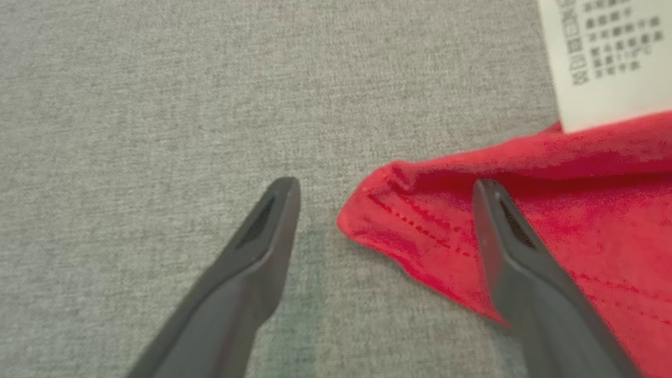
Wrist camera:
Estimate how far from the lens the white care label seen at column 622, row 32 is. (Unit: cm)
7.8
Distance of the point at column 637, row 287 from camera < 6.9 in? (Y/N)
Y
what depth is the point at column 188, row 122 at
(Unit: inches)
5.7
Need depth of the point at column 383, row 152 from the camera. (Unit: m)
0.129
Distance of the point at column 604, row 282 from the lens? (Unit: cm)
9.5
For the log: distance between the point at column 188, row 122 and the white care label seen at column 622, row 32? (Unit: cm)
12.4
